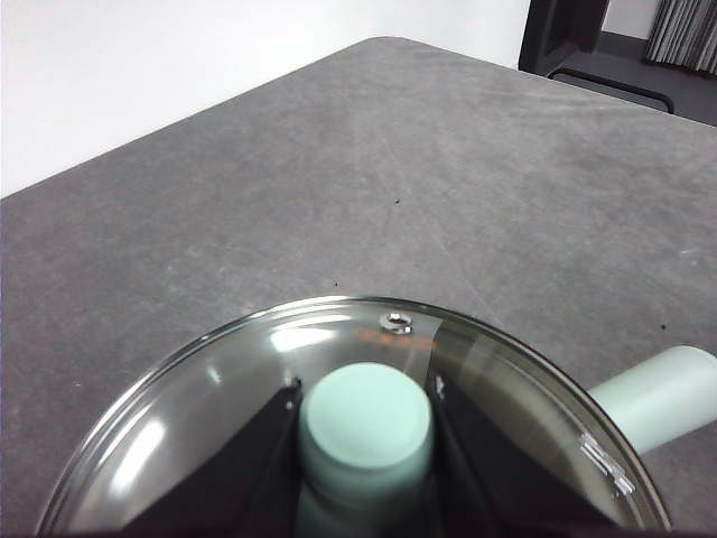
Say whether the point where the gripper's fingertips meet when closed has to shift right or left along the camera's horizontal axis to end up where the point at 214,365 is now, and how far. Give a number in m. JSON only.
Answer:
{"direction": "left", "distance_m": 0.052}

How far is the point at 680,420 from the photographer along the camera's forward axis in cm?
19.6

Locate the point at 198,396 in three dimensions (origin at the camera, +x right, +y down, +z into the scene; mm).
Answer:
(-55, 41, 166)

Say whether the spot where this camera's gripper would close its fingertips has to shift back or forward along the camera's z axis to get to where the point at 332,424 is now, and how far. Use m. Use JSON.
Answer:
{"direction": "back", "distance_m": 0.019}

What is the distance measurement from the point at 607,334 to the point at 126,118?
50.6cm

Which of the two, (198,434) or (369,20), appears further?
(369,20)

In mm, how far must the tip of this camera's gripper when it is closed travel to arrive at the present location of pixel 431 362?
65

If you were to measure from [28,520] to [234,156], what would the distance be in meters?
0.373

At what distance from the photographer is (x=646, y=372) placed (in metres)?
0.205

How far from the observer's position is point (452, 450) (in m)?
0.095

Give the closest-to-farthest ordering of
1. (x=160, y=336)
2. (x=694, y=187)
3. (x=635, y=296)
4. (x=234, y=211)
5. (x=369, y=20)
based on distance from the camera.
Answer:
(x=160, y=336), (x=635, y=296), (x=234, y=211), (x=694, y=187), (x=369, y=20)

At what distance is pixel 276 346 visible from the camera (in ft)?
0.587

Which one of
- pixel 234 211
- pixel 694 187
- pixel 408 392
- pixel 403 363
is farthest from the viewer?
pixel 694 187

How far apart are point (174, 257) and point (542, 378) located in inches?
13.13

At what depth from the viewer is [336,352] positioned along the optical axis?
7.17 inches

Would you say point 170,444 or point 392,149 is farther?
point 392,149

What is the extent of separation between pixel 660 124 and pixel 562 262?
1.044 feet

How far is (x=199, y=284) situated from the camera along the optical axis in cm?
40.0

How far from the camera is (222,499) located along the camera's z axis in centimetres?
7.4

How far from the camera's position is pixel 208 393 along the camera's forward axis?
16.7cm

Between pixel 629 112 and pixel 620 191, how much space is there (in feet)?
0.628

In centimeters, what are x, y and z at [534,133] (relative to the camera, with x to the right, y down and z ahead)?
(19.6, -15.8, 59.6)

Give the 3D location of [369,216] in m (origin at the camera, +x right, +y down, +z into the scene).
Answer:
(0.002, -0.049, 0.471)

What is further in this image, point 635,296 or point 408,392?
point 635,296

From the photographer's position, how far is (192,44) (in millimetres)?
564

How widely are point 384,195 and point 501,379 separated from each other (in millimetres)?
336

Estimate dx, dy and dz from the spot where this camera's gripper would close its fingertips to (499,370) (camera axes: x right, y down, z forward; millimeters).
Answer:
(46, 6, 59)
